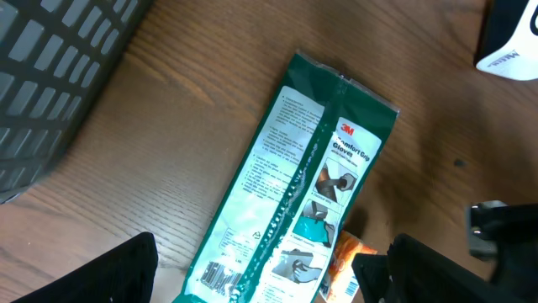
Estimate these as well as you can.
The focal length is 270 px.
* **the green plastic glove packet at [261, 263] forward separation from the fingertips along the approach axis:** 131 mm
* **the barcode at [221, 278] distance from fingertips:** 215 mm
* **TCP correction for the green plastic glove packet at [261, 263]:** 10 mm left and 155 mm down
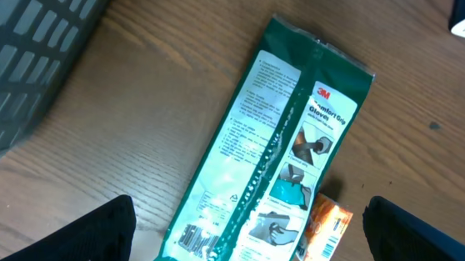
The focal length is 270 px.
* **the barcode at [197, 240] forward separation from the fingertips along the approach axis:** 124 mm
* **the green plastic glove packet at [237, 226] distance from fingertips:** 203 mm
* **TCP correction for the barcode at [197, 240]:** 52 mm left and 168 mm down
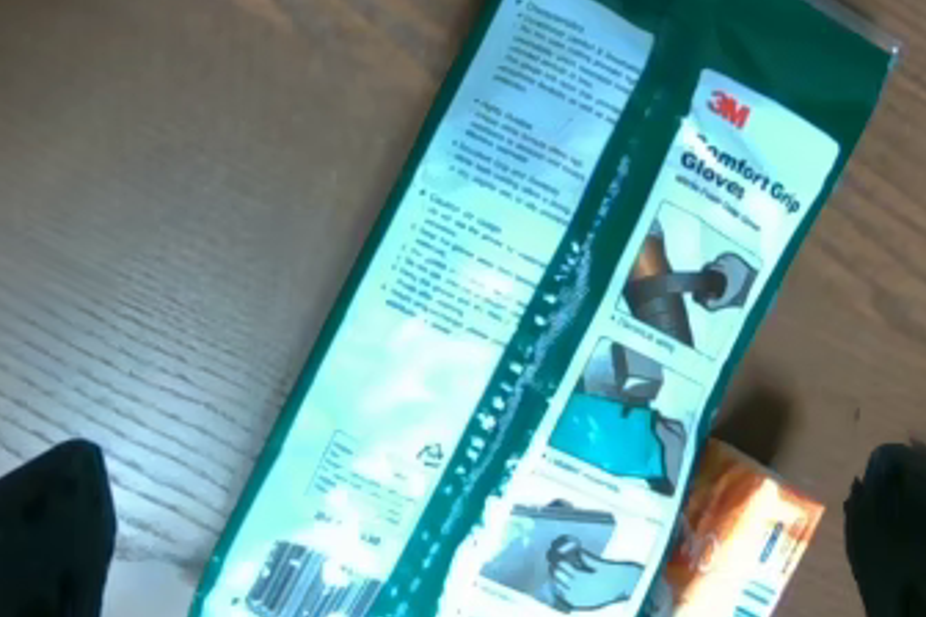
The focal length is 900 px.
* **the barcode at [299, 599] forward separation from the fingertips along the approach axis:** 122 mm
* **the green plastic glove packet at [447, 535] distance from fingertips:** 201 mm
* **TCP correction for the barcode at [299, 599]:** 55 mm left and 170 mm down
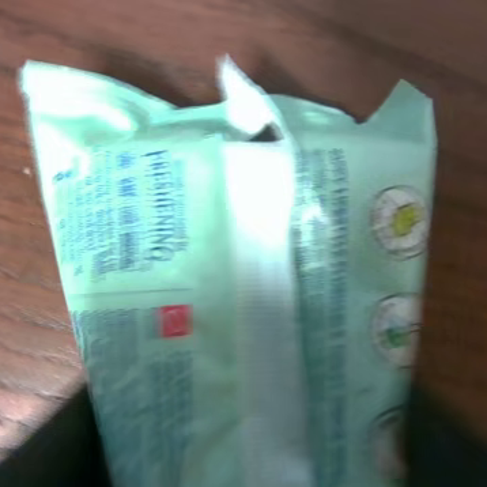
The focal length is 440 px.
* **the green glove package at [241, 242] distance from fingertips:** 40 mm
